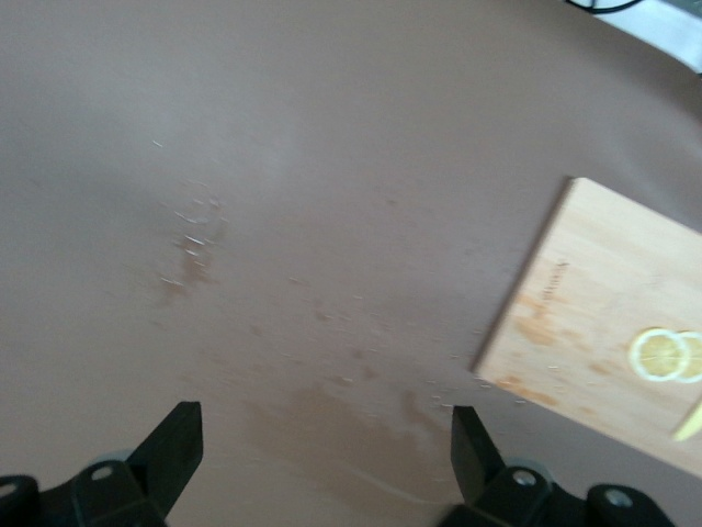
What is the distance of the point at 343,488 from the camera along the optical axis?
492 mm

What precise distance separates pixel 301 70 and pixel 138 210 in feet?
0.750

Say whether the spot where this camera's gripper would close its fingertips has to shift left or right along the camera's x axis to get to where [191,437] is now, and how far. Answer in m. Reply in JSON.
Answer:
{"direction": "left", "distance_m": 0.044}

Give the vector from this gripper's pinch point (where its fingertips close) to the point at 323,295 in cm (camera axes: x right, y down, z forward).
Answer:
(-2.4, -3.2, 30.4)

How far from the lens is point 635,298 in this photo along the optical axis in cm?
45.7

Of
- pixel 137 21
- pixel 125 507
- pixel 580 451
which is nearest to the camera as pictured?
pixel 125 507

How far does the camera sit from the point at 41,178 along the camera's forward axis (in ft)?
1.483

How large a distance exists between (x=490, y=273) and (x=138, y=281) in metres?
0.387

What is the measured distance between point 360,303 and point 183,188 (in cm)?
22.7

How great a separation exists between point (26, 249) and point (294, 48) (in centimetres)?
36.2

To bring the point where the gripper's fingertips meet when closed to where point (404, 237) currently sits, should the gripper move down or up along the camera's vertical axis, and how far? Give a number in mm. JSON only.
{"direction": "up", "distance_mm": 95}

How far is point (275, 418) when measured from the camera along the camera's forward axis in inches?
18.99

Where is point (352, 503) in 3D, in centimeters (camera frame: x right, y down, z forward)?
(-0.2, 27.5, 49.4)

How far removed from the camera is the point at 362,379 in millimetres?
478

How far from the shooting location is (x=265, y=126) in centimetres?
44.9

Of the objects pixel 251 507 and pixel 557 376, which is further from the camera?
pixel 251 507

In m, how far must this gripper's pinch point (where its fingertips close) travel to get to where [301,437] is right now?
0.350

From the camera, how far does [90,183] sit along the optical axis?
453 millimetres

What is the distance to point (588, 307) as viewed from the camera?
1.498ft

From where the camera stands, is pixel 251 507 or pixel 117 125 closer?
pixel 117 125

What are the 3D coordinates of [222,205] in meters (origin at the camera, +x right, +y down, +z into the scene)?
(-0.142, -0.067, 0.457)

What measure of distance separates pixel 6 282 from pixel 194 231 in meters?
0.218

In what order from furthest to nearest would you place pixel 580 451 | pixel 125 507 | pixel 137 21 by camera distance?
pixel 580 451 > pixel 137 21 > pixel 125 507

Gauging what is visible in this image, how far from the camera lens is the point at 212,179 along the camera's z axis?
454 mm

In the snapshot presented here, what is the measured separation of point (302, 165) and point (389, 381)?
0.257m

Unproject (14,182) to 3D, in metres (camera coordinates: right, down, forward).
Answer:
(-0.365, -0.092, 0.452)
